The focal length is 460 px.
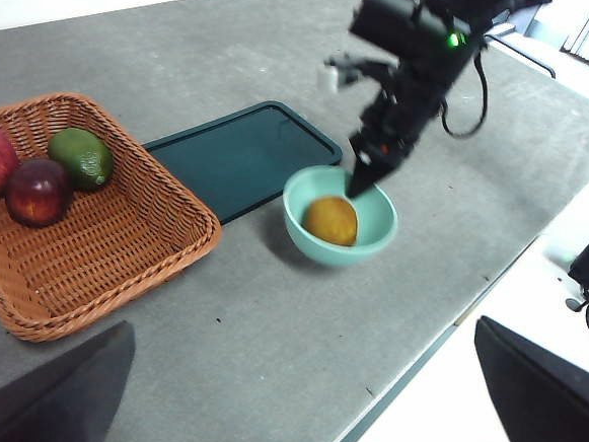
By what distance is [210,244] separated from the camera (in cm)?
43.4

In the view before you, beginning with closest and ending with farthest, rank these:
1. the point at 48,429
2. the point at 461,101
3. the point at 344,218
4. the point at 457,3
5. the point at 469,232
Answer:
1. the point at 48,429
2. the point at 457,3
3. the point at 344,218
4. the point at 469,232
5. the point at 461,101

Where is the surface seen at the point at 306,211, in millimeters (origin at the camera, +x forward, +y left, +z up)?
(509, -14, 11)

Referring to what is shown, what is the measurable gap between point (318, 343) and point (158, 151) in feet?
1.07

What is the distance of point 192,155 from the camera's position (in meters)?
0.61

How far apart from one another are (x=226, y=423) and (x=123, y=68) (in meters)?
0.56

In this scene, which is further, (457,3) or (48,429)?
(457,3)

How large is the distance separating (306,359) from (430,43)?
0.31m

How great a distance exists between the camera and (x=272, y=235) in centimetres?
53.8

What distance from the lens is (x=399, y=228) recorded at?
0.58 meters

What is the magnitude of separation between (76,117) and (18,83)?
169 mm

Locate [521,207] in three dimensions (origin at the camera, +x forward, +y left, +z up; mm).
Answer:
(652, -324, 20)

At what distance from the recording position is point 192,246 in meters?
0.43

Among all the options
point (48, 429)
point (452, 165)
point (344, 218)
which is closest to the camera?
point (48, 429)

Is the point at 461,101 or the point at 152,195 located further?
the point at 461,101

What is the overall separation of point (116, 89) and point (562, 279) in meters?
0.66

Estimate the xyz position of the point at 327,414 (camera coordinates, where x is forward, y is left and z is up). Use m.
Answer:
(0.406, -0.030, -0.170)

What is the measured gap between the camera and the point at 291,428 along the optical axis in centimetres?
39.3

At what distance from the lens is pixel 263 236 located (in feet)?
1.75

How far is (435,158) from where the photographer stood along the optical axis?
0.70m

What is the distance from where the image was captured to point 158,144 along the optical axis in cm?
60.6

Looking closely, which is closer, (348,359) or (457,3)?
(457,3)

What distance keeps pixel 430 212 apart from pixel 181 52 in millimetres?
492
